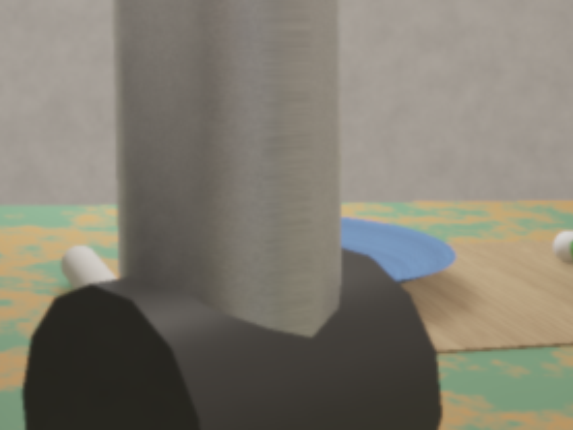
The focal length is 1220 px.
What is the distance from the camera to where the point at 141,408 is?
305mm

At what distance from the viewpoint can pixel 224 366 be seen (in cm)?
30.1

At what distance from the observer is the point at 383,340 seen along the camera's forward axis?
1.111 feet

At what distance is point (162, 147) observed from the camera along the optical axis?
1.021ft

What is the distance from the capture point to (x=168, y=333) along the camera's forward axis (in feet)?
0.98

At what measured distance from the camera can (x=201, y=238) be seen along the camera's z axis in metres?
0.31

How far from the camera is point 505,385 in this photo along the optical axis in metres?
0.66

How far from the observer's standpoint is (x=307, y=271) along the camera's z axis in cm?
32.0

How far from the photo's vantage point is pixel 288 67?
309mm
